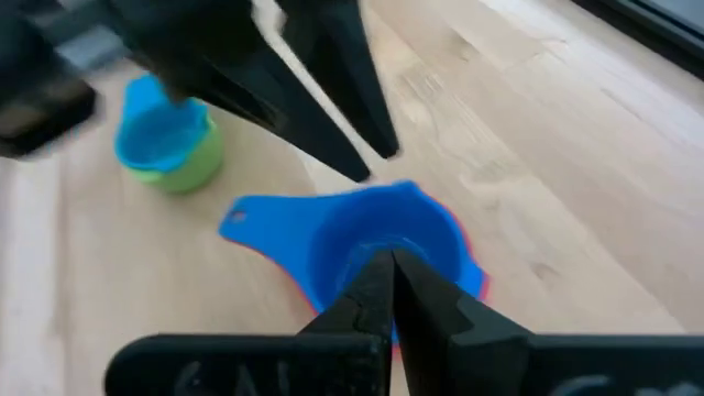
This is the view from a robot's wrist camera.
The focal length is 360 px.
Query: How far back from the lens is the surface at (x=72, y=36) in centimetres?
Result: 9.3 centimetres
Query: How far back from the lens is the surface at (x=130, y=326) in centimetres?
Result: 22.7 centimetres
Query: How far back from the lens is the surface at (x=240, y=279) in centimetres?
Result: 23.3 centimetres
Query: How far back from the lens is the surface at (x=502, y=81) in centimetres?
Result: 29.4 centimetres
